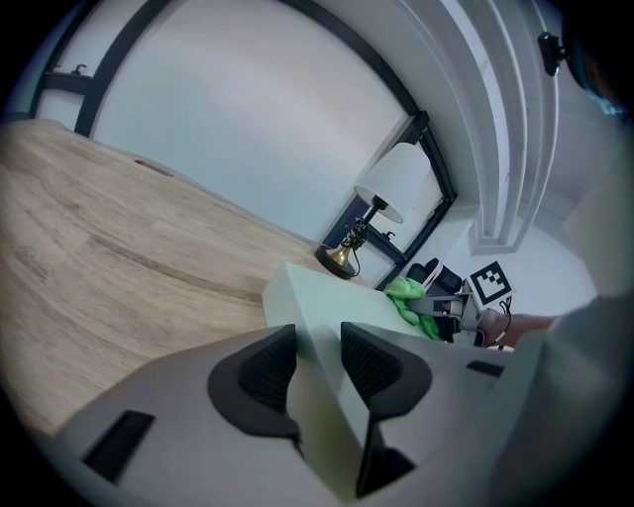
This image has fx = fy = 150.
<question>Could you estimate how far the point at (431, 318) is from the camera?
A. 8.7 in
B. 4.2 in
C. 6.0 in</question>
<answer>A</answer>
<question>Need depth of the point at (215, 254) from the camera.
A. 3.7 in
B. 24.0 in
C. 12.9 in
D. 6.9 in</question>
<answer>D</answer>
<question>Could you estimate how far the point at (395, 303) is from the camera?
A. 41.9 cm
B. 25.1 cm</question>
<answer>B</answer>
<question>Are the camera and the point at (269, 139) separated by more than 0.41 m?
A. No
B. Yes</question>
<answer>B</answer>
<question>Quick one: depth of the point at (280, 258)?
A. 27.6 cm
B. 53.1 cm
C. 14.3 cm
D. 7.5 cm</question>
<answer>A</answer>
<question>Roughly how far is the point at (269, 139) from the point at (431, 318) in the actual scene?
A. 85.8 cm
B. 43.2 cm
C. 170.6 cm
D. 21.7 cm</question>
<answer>A</answer>
